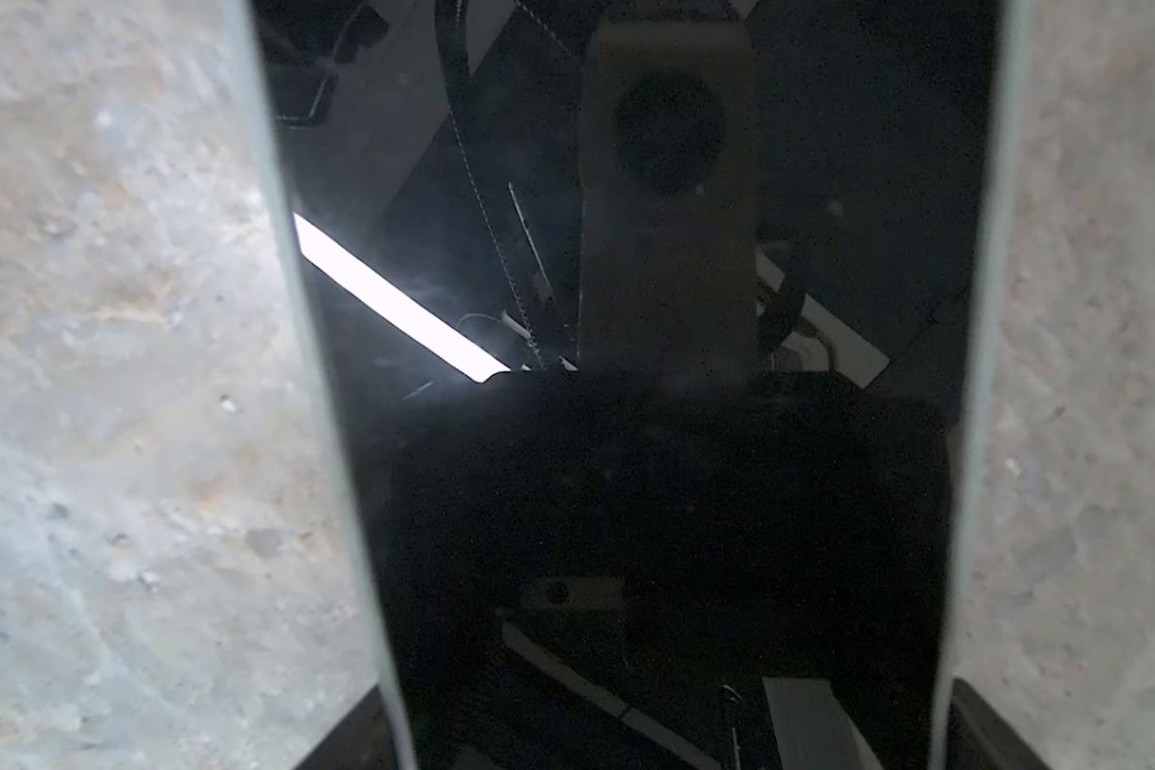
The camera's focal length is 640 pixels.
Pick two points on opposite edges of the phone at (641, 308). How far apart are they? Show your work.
Physical size ≈ 8.6 cm
Opposite edges: (295, 307), (994, 311)
Size in pixels = √((994 − 295)² + (311 − 307)²) = 699 px
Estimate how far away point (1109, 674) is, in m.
0.094
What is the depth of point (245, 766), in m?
0.100
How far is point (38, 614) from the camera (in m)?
0.093
